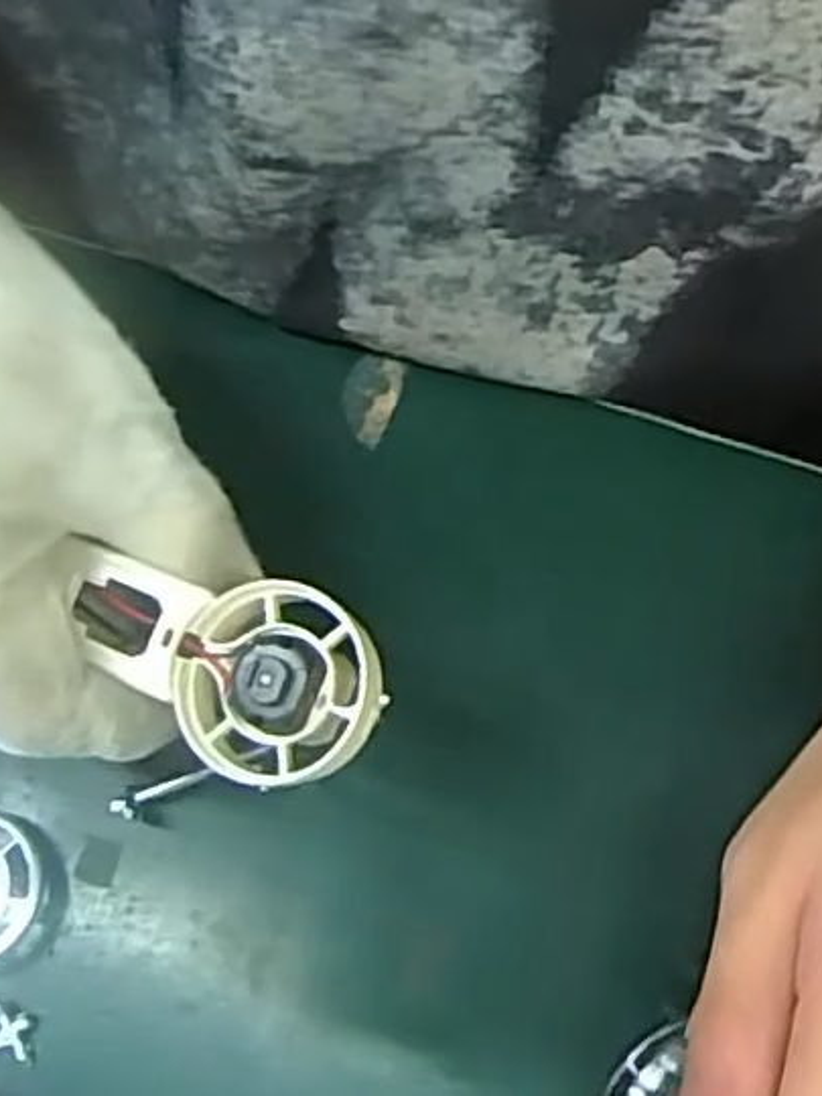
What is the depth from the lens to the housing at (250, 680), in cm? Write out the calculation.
Edges: (83, 644), (390, 703)
True size across the view ≈ 6.2 cm
Size in the image = √((390 − 83)² + (703 − 644)²) = 313 px
Focal length ≈ 1220 px
Distance = focal length × true size / size in the image = 1220 × 6.2 / 313 = 24.2 cm
